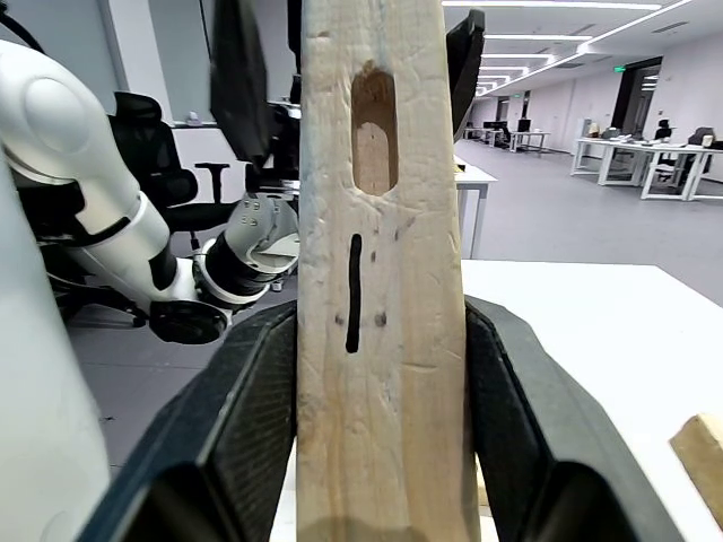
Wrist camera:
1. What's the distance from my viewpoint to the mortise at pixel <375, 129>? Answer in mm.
The mortise at pixel <375, 129> sits about 92mm away.
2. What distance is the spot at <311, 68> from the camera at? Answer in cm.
About 9.1cm.
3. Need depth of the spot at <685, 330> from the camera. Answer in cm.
The spot at <685, 330> sits about 50.7cm away.
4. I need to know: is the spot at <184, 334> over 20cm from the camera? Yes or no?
Yes
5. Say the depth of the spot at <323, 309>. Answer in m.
About 0.081m.
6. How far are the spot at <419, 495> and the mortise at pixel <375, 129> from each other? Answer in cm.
Around 9.1cm, point to point.
